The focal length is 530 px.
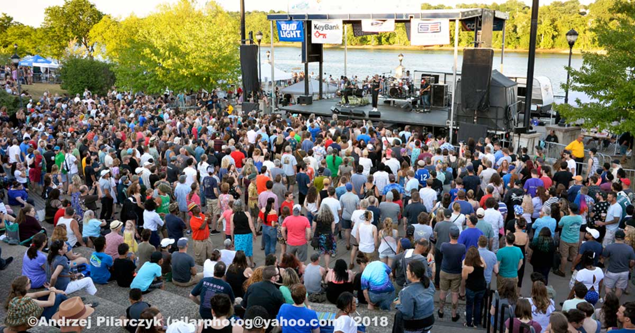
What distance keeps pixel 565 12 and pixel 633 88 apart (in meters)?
54.6

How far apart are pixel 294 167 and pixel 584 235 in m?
5.70

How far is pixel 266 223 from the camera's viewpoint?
8.88 meters

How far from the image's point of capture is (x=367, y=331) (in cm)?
620

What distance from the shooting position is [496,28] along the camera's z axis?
2139cm

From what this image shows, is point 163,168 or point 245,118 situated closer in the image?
point 163,168

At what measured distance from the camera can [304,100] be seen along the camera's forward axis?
2366 cm

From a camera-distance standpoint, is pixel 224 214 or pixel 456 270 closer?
pixel 456 270

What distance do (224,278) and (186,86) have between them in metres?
20.8

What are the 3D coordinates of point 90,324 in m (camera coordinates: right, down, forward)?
(-2.54, 1.77, 5.92)

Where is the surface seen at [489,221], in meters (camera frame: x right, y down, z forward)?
(2.67, 0.84, 8.16)

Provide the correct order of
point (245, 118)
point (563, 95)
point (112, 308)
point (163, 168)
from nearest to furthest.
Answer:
point (112, 308) < point (163, 168) < point (245, 118) < point (563, 95)

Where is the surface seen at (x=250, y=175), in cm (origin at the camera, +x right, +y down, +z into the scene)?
(-137, 18, 1082)

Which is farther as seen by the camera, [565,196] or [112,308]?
[565,196]

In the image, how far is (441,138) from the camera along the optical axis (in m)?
14.0

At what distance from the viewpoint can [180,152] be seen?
1162 centimetres

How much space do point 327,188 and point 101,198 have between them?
4.70 metres

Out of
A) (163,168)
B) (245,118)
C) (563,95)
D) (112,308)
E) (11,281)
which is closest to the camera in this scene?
(112,308)

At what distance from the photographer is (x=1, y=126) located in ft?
57.4

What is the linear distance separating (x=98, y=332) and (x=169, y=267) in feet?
6.18

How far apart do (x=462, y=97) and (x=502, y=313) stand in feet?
39.6

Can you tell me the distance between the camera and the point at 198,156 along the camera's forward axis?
12.5 m

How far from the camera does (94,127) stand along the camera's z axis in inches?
664
